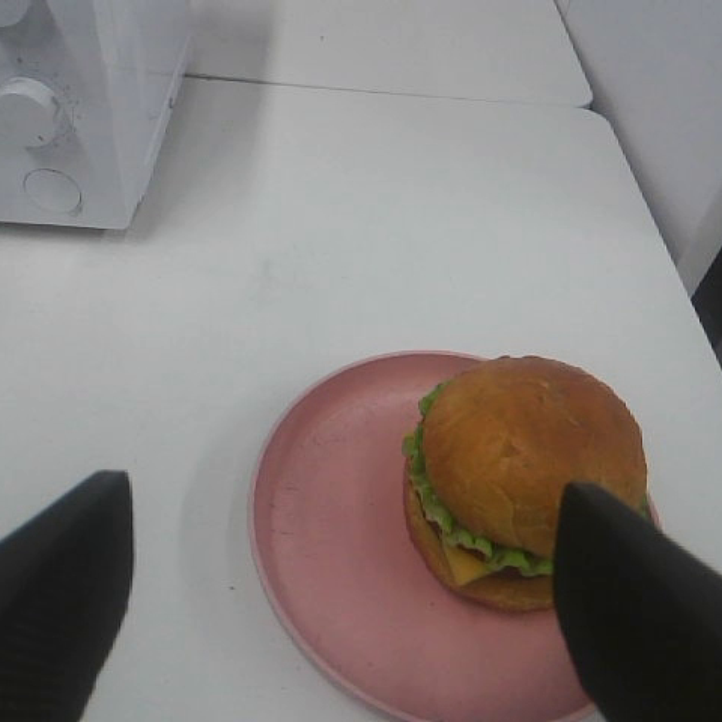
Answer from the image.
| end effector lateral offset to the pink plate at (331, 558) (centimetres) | left by 1.1 |
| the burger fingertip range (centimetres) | 18.4 |
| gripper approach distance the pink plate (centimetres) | 19.9 |
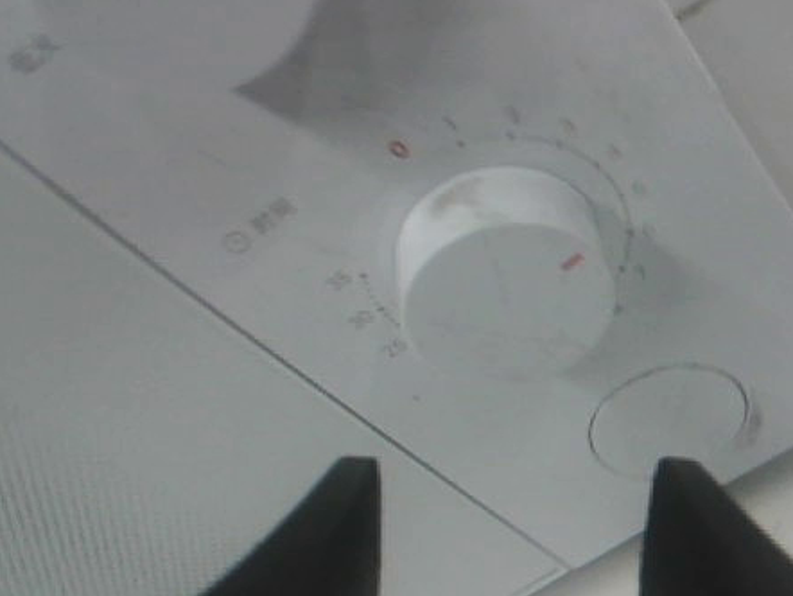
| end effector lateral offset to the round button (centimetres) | right by 2.9 |
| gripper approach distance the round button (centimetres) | 7.5 |
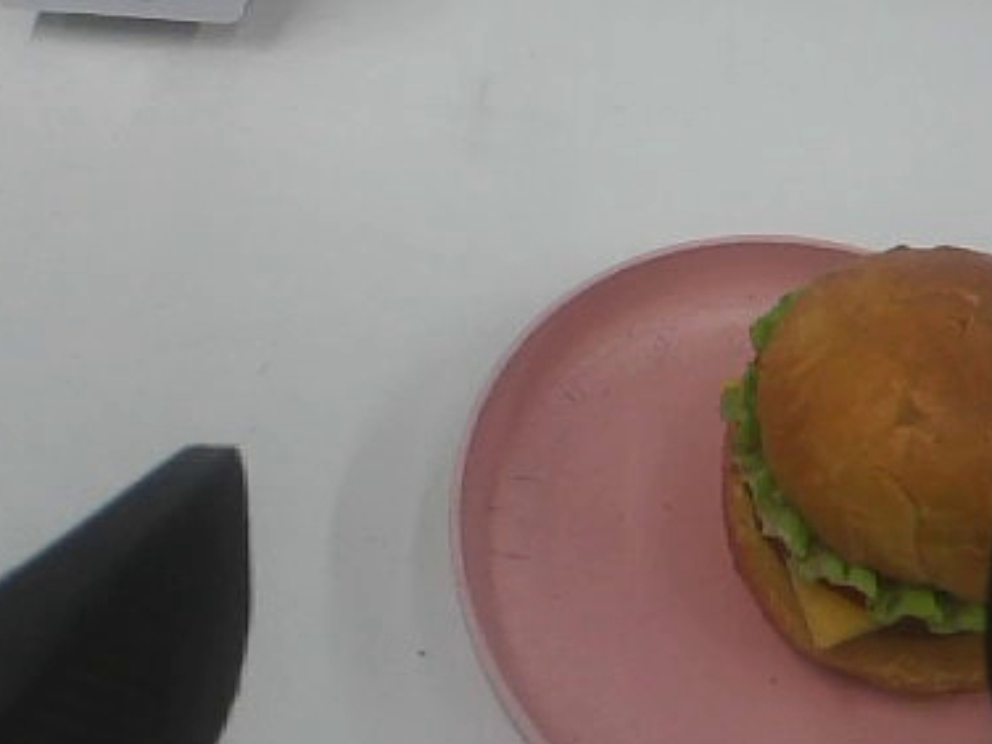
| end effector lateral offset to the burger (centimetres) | right by 6.5 |
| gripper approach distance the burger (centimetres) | 15.6 |
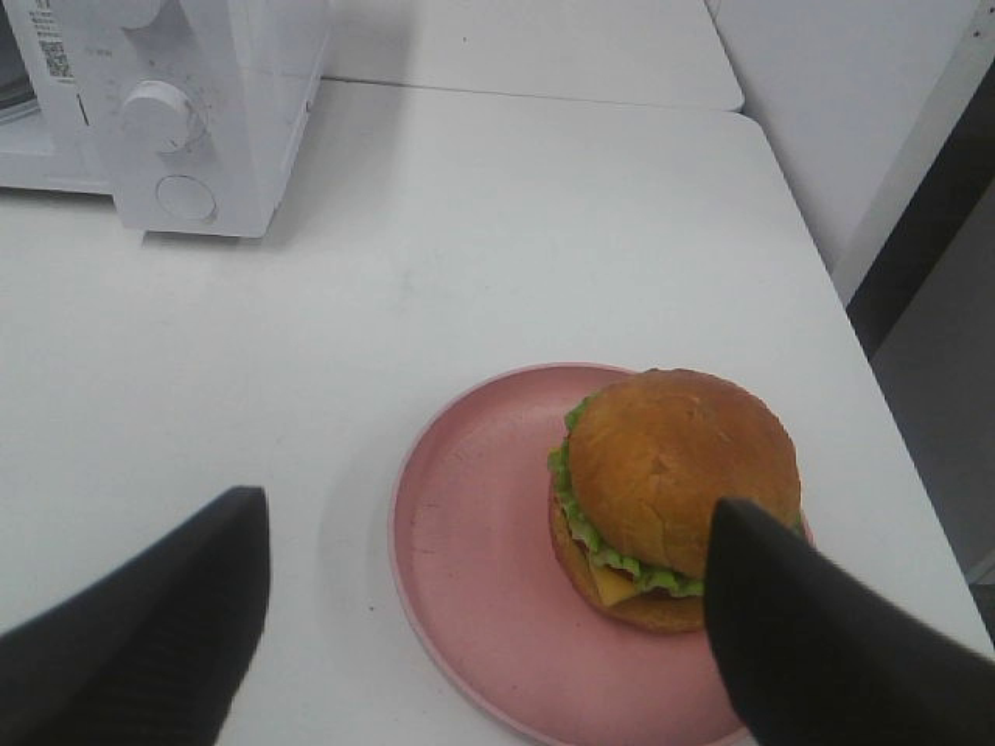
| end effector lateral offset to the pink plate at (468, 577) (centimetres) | left by 1.4 |
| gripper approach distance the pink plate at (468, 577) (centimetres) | 19.9 |
